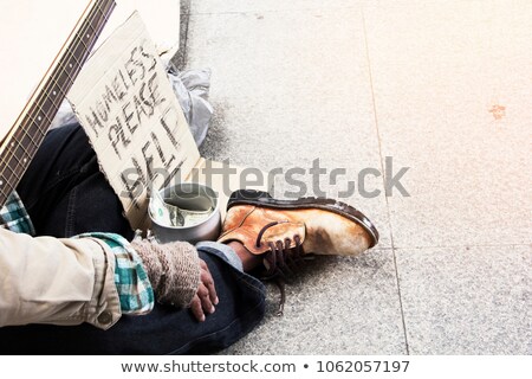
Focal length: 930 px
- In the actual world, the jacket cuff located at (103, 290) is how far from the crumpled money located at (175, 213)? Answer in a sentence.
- It comes to 1.4 feet.
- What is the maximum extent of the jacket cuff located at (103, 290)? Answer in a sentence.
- That's around 0.4 feet.
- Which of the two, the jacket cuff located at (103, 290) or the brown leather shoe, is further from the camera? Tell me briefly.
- Looks like the brown leather shoe.
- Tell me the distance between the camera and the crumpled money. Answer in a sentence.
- Its depth is about 5.9 feet.
